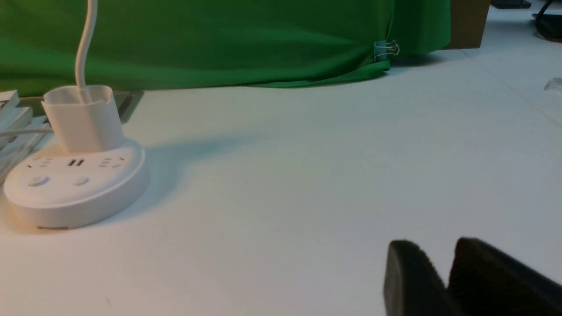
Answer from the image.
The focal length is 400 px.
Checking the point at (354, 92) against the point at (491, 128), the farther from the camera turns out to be the point at (354, 92).
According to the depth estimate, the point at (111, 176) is 33.4cm from the camera.
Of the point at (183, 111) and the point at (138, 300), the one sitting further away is the point at (183, 111).
